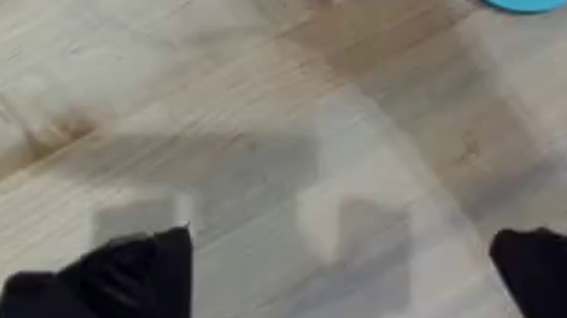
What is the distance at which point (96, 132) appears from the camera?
385mm

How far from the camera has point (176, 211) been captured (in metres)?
0.39

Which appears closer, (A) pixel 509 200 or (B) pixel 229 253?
(B) pixel 229 253

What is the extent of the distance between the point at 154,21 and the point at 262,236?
14.5 cm

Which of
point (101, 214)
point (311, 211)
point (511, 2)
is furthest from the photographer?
point (511, 2)

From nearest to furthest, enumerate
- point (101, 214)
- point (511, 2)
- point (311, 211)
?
point (101, 214)
point (311, 211)
point (511, 2)

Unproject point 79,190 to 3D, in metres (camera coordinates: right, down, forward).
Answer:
(-0.120, 0.019, 0.381)

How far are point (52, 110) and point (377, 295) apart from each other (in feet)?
0.74

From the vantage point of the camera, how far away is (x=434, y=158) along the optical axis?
428mm

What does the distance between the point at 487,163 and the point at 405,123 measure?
0.190 ft

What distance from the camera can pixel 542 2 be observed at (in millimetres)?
442

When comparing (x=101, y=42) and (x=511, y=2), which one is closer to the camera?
(x=101, y=42)

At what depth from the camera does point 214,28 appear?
40.5 centimetres

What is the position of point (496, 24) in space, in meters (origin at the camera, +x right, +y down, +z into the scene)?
(0.131, -0.083, 0.443)

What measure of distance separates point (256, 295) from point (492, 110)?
187mm

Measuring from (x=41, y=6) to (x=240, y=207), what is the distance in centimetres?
16.8

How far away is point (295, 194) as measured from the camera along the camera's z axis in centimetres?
40.8

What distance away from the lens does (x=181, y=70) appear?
1.310 ft

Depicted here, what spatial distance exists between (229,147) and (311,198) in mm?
59

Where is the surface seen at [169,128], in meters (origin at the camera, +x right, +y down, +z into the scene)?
(-0.069, -0.018, 0.395)

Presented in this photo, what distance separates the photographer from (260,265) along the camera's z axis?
0.40 m

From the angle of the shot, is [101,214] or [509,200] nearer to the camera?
[101,214]

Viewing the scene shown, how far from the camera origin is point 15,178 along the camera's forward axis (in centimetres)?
37.4
